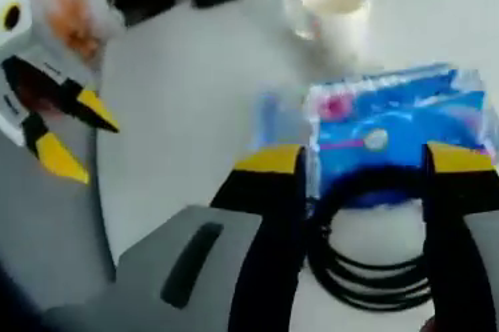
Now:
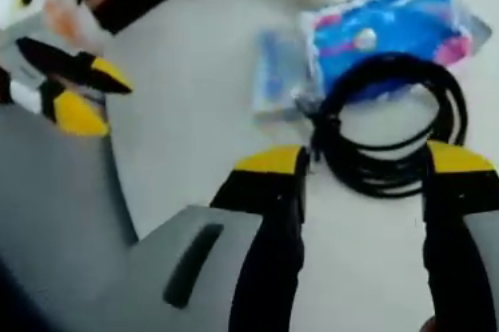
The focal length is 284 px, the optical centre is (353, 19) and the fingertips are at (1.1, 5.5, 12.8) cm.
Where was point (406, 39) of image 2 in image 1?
[421, 143]
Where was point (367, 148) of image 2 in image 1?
[355, 264]
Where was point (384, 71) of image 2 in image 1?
[388, 182]
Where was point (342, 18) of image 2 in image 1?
[354, 105]
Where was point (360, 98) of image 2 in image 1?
[357, 205]
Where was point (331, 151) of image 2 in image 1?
[317, 259]
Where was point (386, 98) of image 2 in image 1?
[385, 207]
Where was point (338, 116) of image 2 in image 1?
[329, 226]
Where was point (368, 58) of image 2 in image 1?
[374, 165]
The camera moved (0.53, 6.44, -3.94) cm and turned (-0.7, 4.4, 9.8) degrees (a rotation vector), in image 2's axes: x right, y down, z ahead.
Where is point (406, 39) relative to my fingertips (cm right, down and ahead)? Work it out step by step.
Same point in image 1: (421, 143)
Lens distortion: too large to triangulate
Depth by eye ≈ 23.5 cm
Right of the camera = (x − centre x) × depth ÷ focal length = (406 − 353) × 23.5 ÷ 284 = 4.4 cm
Down from the camera = (y − centre y) × depth ÷ focal length = (39 − 19) × 23.5 ÷ 284 = 1.7 cm
From the fingertips = (right, down, depth) − fingertips = (4.4, 1.7, 23.5) − (1.1, 5.5, 12.8) = (3.3, -3.8, 10.7) cm
Would the fingertips close on that exact spot? no
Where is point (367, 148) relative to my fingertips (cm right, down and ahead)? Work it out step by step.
Same point in image 1: (355, 264)
Lens distortion: too large to triangulate
Depth by eye ≈ 16.7 cm
Right of the camera ≈ 0.9 cm
Down from the camera ≈ 8.2 cm
From the fingertips = (right, down, depth) − fingertips = (0.9, 8.2, 16.7) − (1.1, 5.5, 12.8) = (-0.2, 2.7, 3.9) cm
Would the fingertips close on that exact spot? no
